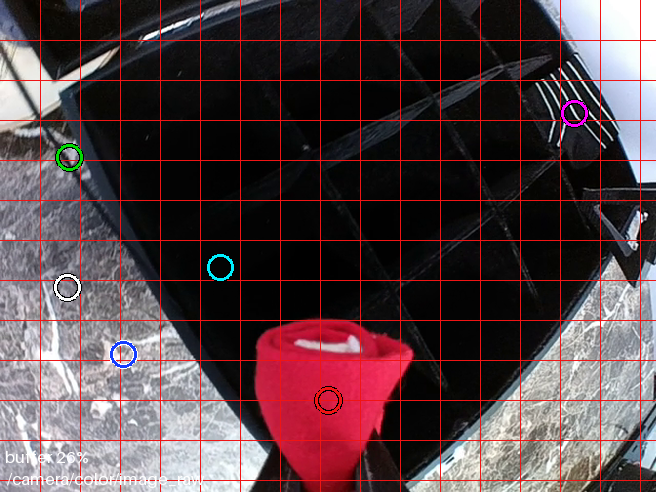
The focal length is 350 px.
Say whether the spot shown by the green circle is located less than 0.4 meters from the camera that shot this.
Yep.
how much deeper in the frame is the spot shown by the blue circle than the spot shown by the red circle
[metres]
0.114
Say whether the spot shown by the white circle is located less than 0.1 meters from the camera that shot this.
Nope.
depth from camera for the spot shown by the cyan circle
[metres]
0.193
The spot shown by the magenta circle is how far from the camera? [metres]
0.231
